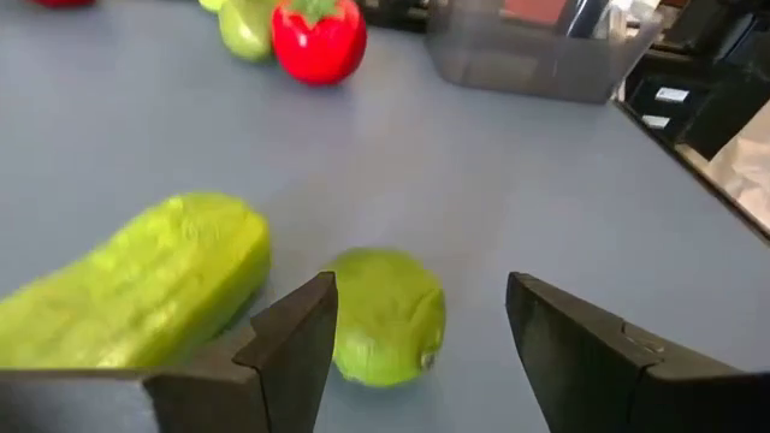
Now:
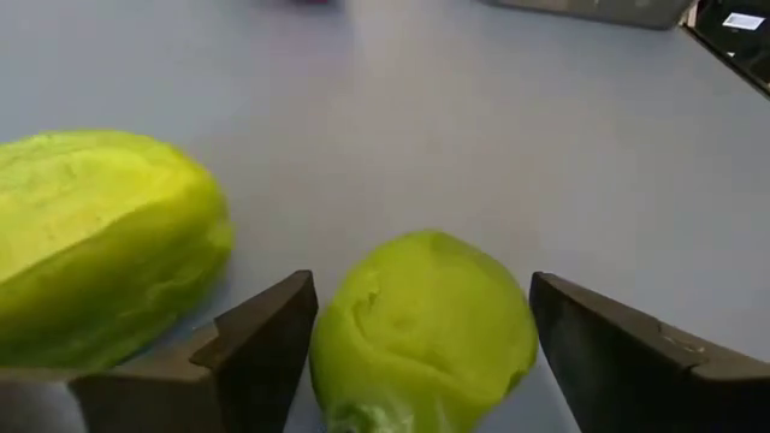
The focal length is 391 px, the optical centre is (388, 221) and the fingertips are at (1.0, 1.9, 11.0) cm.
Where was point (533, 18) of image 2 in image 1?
[494, 96]
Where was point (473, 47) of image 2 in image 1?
[446, 119]
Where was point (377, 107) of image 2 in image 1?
[374, 168]
